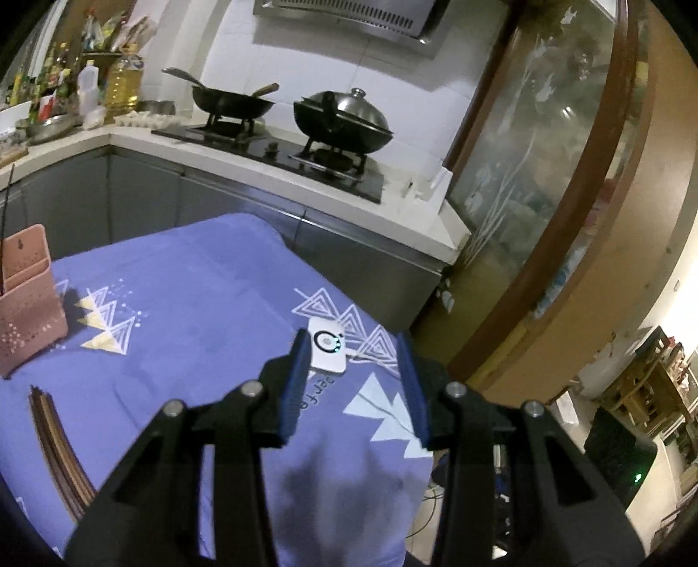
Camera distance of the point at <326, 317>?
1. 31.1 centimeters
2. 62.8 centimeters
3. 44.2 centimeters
3
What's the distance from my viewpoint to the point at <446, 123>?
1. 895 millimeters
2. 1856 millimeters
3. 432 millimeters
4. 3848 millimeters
1
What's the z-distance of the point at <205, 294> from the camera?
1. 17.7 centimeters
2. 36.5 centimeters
2
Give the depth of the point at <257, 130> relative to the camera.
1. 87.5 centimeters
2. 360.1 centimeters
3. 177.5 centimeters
1
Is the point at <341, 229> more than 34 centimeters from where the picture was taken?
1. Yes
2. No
1
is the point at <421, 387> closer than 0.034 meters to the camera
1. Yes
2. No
2
